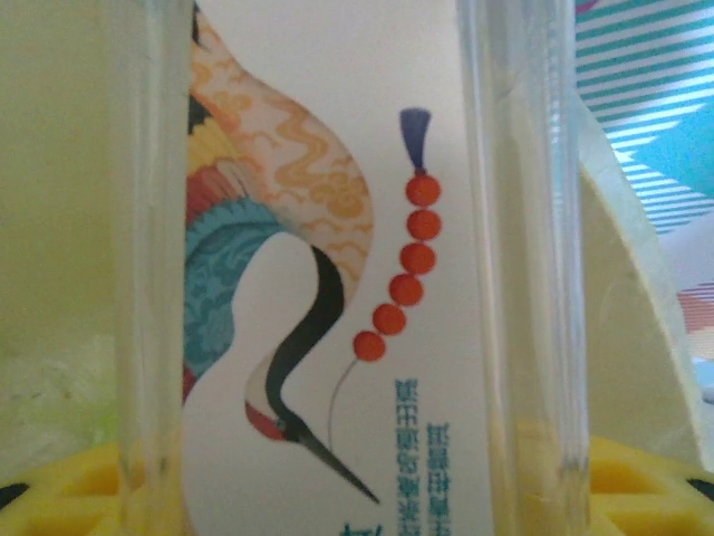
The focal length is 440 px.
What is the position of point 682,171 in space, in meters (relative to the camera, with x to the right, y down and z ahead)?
(0.197, -0.058, 0.258)

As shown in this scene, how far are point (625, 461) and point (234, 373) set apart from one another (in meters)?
0.060

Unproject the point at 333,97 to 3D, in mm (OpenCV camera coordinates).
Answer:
(-2, -24, 61)

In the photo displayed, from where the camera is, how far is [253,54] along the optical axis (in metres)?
0.061

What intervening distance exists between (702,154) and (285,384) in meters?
0.290

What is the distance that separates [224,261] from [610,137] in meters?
0.253

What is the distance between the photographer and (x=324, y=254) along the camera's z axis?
0.060 metres

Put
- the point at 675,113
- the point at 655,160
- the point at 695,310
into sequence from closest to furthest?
the point at 675,113 < the point at 655,160 < the point at 695,310

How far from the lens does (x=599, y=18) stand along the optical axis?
7.36 inches

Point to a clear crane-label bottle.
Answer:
(322, 258)

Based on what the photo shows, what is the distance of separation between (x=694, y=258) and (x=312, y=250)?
382 millimetres

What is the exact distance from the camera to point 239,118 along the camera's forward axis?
0.200 ft

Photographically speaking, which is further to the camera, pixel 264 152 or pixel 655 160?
pixel 655 160

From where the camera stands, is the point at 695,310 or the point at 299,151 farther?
the point at 695,310

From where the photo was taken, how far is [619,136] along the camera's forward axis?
240 mm

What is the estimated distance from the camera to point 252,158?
0.061 meters

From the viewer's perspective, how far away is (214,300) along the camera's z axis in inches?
2.37

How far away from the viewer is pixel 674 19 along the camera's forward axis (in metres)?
0.184
